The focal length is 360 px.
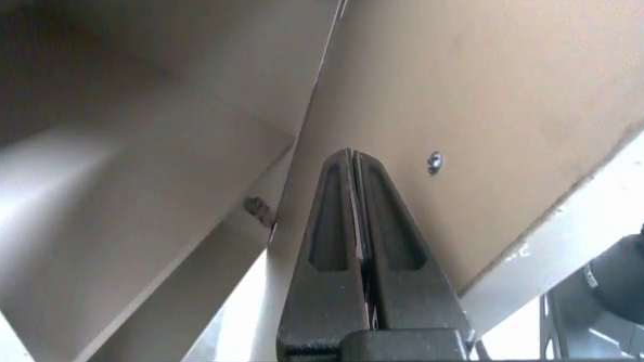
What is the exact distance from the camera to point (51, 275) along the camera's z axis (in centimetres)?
26.5

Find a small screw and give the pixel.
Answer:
(433,160)

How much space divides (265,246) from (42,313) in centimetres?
36.2

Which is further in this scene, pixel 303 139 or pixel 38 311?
pixel 303 139

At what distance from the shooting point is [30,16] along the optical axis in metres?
0.520

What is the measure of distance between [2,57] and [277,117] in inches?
13.41

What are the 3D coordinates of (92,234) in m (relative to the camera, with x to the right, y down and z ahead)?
(-0.195, 0.046, 0.300)

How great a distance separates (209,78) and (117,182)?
0.214 meters

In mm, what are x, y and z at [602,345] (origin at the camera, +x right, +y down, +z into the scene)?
(276, 162, 339)

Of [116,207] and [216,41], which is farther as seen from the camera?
[216,41]

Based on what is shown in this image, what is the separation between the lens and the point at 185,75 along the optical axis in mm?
510

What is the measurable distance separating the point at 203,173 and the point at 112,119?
0.440ft

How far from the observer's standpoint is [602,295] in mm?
352

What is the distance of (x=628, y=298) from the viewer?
0.336m

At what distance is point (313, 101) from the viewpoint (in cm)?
44.3

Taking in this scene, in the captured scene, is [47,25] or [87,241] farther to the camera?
[47,25]

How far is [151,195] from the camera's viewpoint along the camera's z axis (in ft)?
1.130

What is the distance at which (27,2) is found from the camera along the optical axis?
0.529 m
